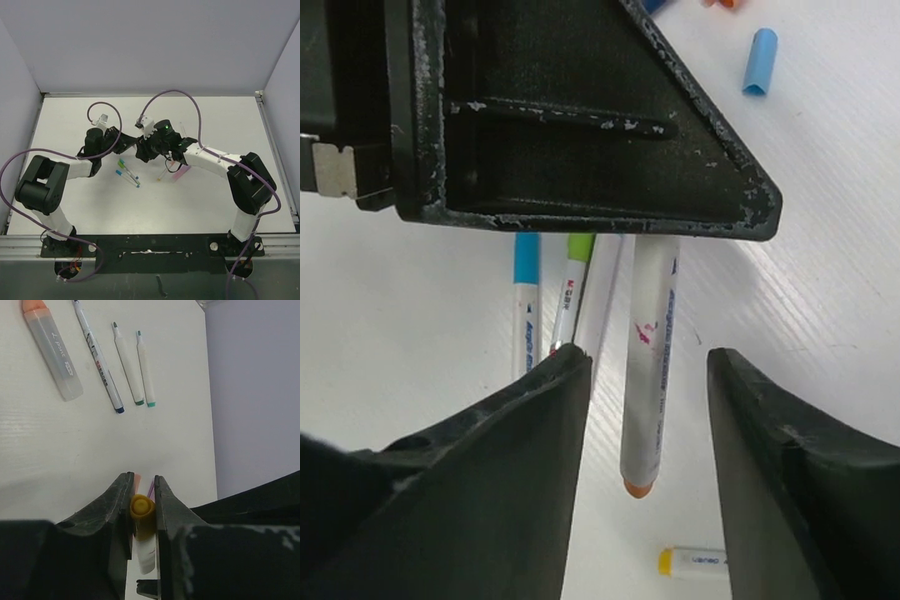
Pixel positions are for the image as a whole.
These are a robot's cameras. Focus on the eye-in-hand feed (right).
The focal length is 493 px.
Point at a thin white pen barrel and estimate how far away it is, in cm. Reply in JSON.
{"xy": [655, 314], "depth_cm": 13.0}
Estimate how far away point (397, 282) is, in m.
0.28
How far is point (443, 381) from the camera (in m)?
0.27
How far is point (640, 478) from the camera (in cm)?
14.6
